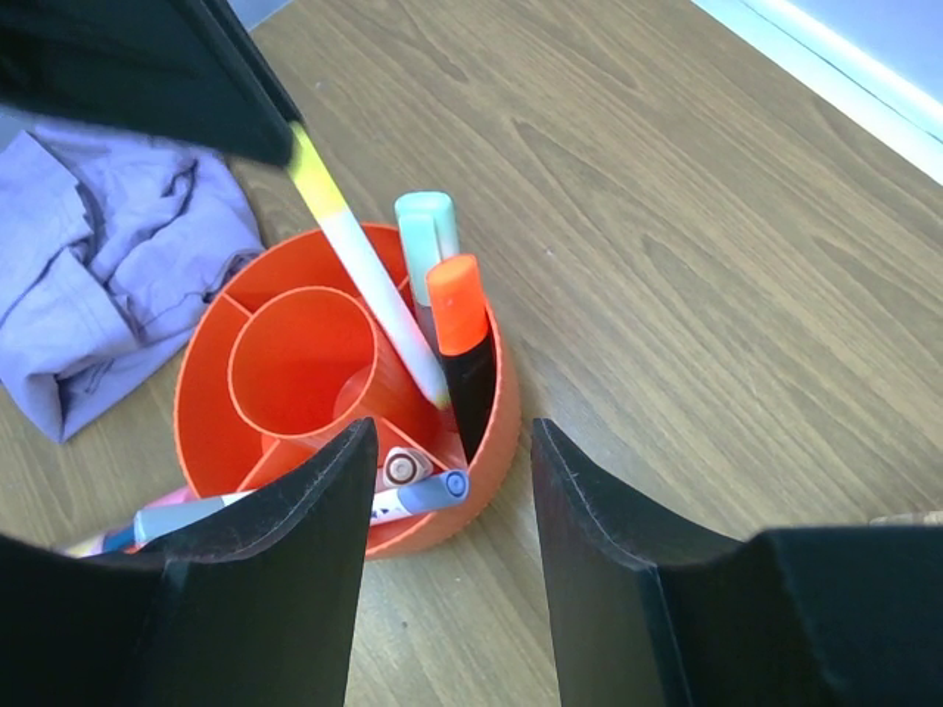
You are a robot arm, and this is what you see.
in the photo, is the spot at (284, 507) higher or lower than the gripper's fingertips In the photo, the spot at (284, 507) appears lower than the gripper's fingertips.
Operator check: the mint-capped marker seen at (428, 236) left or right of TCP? Left!
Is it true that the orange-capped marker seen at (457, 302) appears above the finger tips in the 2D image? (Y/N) Y.
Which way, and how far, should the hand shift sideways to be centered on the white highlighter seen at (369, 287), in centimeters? For the white highlighter seen at (369, 287): 3.3 cm left.
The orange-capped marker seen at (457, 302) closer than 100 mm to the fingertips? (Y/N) Y.
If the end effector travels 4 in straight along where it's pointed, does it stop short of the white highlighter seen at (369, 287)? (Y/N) N.
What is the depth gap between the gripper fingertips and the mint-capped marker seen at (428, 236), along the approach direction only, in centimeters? 9.9 cm ahead.
